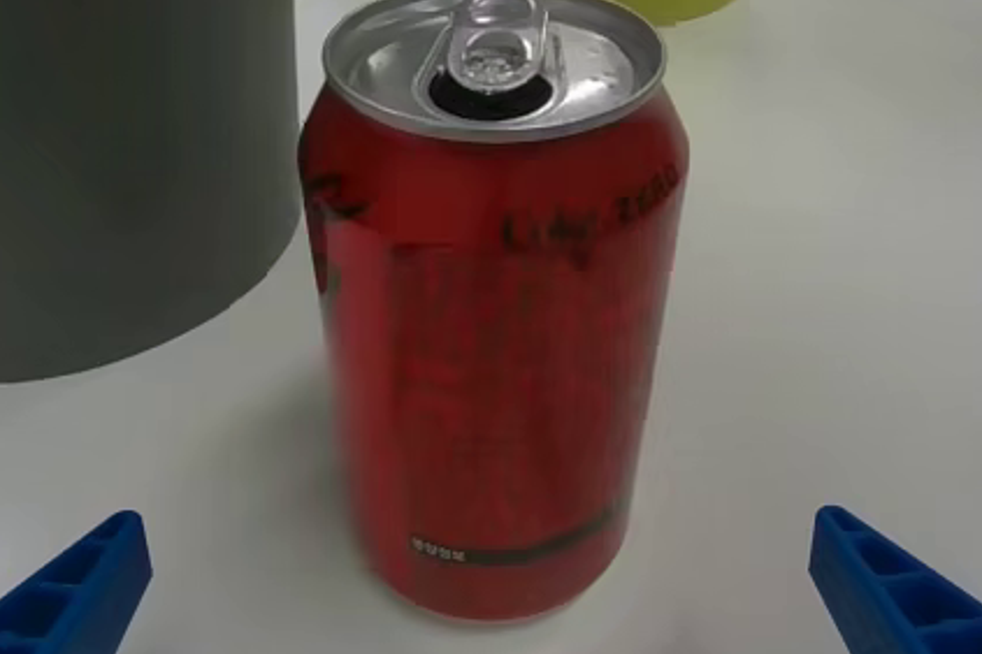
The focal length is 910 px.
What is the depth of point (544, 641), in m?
0.206
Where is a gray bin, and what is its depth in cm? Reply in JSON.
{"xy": [117, 77], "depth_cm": 22.1}
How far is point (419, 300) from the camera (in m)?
0.142
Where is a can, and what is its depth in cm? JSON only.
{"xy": [491, 228], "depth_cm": 13.4}
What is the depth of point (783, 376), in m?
0.269
